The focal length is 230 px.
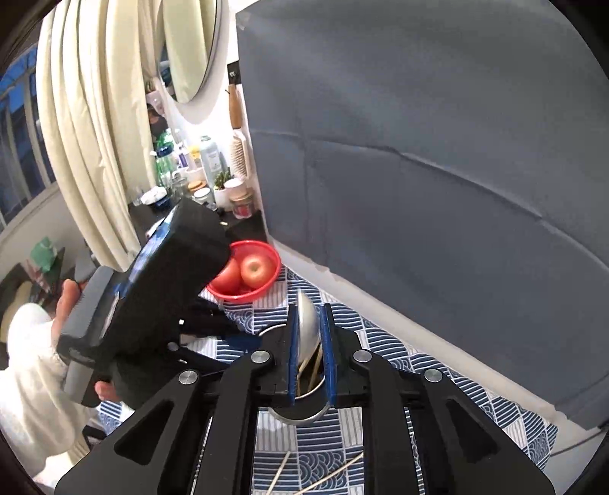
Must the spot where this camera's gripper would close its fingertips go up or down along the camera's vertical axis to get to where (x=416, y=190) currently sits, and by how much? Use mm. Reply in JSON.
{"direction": "up", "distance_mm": 123}

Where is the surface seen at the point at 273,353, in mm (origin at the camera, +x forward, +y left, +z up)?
(83, 12, -38)

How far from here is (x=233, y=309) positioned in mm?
492

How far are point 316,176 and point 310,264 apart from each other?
24.8cm

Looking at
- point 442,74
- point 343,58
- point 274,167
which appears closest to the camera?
point 442,74

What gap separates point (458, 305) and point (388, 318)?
0.163 meters

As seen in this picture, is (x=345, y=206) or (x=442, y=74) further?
(x=345, y=206)

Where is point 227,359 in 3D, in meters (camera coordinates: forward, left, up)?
(0.397, 0.146, -0.202)

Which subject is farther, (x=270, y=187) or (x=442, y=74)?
(x=270, y=187)

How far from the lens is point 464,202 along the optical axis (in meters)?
0.244

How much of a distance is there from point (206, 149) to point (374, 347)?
26.77 inches

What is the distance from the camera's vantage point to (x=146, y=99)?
2.301ft

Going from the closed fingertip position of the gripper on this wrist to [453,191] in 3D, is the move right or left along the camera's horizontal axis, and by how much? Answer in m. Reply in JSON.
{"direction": "right", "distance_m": 0.189}

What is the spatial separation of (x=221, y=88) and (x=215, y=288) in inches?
20.04

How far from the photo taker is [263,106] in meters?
0.415

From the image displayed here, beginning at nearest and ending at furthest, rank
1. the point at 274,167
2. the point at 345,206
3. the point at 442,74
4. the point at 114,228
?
the point at 442,74 → the point at 345,206 → the point at 274,167 → the point at 114,228

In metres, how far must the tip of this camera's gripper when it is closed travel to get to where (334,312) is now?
0.362

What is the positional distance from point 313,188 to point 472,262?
1.038ft

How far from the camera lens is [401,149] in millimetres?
273

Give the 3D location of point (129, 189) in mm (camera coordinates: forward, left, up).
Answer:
(803, 775, 281)

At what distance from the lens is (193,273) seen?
90mm

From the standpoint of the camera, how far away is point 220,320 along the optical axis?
7.35 inches

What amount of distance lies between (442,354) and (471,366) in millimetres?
76

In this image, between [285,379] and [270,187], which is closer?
[285,379]

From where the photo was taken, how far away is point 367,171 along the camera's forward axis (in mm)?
335

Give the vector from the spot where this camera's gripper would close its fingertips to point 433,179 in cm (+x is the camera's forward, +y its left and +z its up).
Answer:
(13.3, -16.7, 13.2)

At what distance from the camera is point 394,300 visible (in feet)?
1.465
